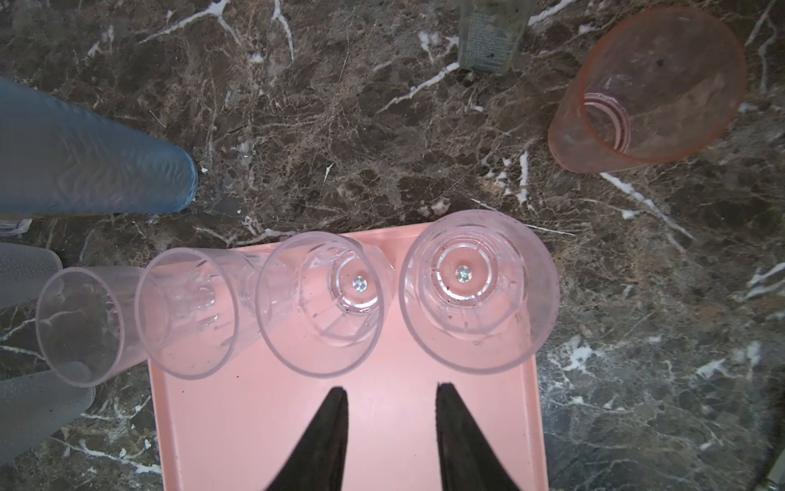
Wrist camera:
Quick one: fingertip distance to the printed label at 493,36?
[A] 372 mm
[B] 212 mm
B

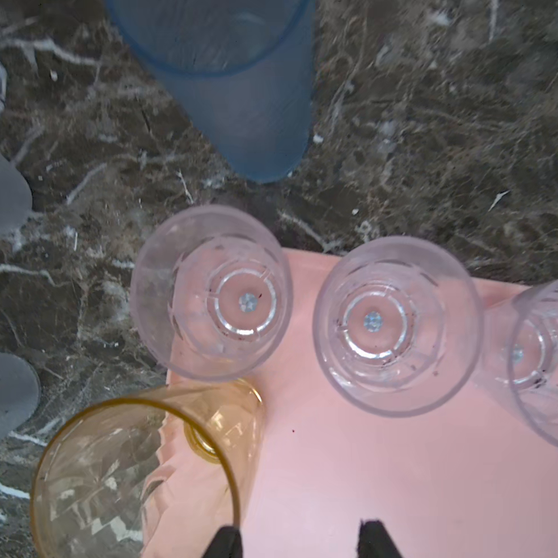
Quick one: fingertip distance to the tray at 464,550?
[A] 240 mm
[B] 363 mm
A

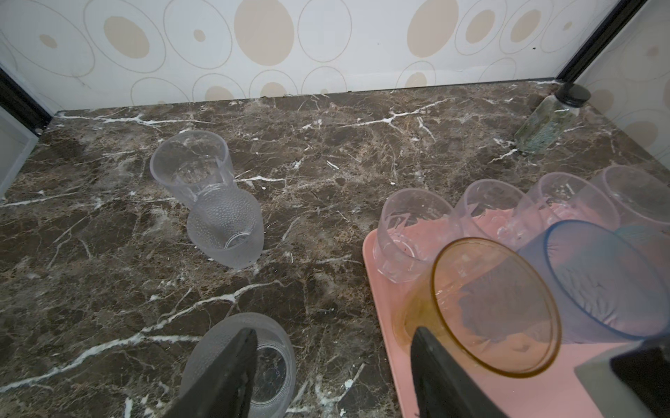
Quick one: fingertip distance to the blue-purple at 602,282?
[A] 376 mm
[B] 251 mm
B

